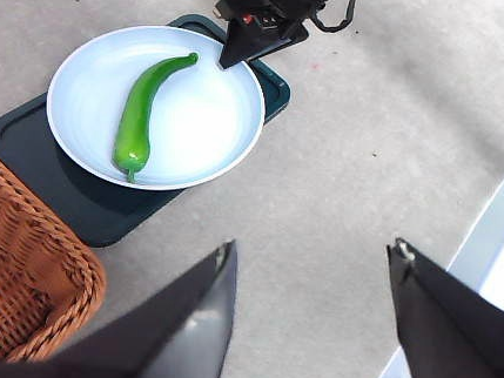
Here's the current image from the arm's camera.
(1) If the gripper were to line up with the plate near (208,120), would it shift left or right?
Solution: Left
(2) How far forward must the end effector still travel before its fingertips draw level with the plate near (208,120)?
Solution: 410 mm
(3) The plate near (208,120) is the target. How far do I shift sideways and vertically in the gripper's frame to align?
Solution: Left: 110 mm and down: 92 mm
